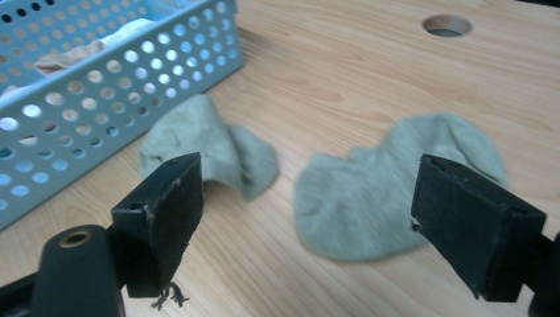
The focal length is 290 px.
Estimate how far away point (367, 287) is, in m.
0.163
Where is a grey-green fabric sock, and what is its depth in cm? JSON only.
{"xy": [239, 164], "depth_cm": 19.7}
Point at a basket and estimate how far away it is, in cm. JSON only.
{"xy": [85, 108], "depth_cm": 21.2}
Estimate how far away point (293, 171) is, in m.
0.220
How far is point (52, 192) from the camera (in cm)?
22.7
